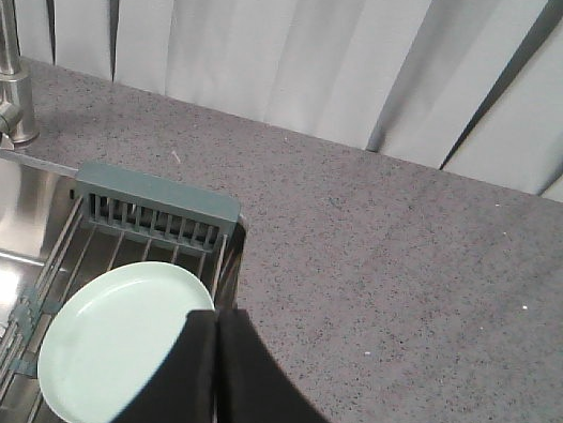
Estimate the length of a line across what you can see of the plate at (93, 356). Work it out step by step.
Physical span: about 17.6 cm
Opposite edges: (50, 406), (174, 265)
Apparent span = sqrt((174 - 50)^2 + (406 - 265)^2) = 188 px
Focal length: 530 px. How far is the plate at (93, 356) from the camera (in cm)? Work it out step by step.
Depth = focal length * physical span / apparent span = 530 * 17.6 / 188 = 49.6 cm
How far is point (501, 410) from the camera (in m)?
0.513
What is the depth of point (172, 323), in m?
0.535
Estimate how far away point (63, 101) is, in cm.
67.6
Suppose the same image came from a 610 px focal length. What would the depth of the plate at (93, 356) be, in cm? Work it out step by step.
Depth = focal length * physical span / apparent span = 610 * 17.6 / 188 = 57.1 cm
